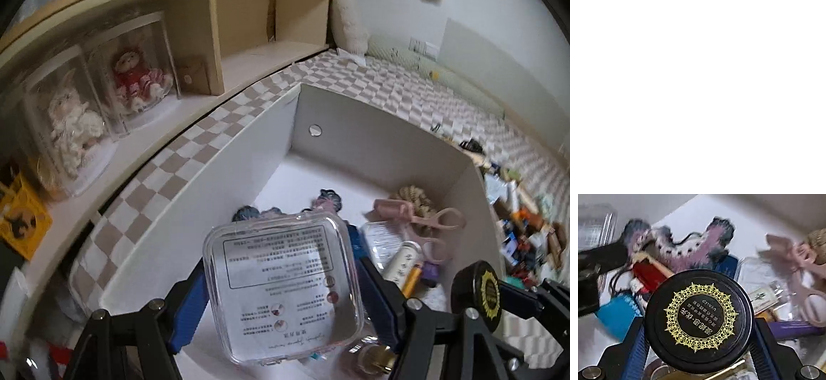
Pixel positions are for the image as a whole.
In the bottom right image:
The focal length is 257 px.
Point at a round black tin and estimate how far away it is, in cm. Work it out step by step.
Location: (699, 319)
Endpoints: (646, 307), (749, 335)
Span in the image = √((749 - 646)² + (335 - 307)²) = 107 px
Physical span ≈ 4.7 cm
Depth = focal length × physical span / span in the image = 257 × 4.7 / 107 = 11.3 cm
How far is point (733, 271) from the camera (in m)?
0.277
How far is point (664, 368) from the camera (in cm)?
20.5
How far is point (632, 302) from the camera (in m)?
0.258
